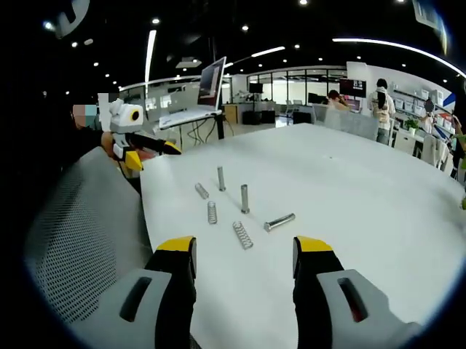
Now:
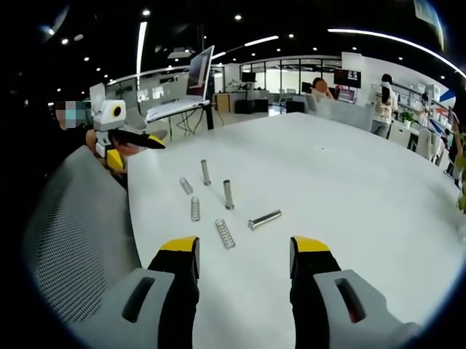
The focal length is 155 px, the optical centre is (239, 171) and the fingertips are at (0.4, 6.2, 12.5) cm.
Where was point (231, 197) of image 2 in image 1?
[247, 201]
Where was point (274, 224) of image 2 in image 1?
[288, 226]
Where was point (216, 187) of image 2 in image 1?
[231, 193]
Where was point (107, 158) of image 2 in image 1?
[125, 160]
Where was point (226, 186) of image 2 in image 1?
[243, 190]
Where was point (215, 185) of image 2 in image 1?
[229, 190]
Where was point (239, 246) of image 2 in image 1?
[255, 247]
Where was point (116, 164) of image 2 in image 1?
[136, 165]
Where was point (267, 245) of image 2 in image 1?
[282, 245]
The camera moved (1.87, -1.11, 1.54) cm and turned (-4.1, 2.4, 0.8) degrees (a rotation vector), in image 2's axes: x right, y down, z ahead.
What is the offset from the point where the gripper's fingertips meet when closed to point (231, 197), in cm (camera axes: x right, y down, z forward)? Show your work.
In image 1: (247, 201)
Lens distortion: too large to triangulate
Depth by eye ≈ 26.2 cm
Right of the camera = (x - centre x) · depth / focal length = (231 - 239) · 26.2 / 155 = -1.4 cm
Down from the camera = (y - centre y) · depth / focal length = (197 - 171) · 26.2 / 155 = 4.4 cm
Offset = (right, down, depth) - fingertips = (-1.4, 4.4, 26.2) - (0.4, 6.2, 12.5) = (-1.8, -1.8, 13.7) cm
Is that point where the fingertips would close? no
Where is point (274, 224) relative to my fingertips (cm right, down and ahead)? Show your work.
In image 1: (288, 226)
Lens distortion: too large to triangulate
Depth by eye ≈ 23.9 cm
Right of the camera ≈ 5.8 cm
Down from the camera ≈ 8.7 cm
Offset = (right, down, depth) - fingertips = (5.8, 8.7, 23.9) - (0.4, 6.2, 12.5) = (5.4, 2.5, 11.4) cm
Is that point where the fingertips would close? no
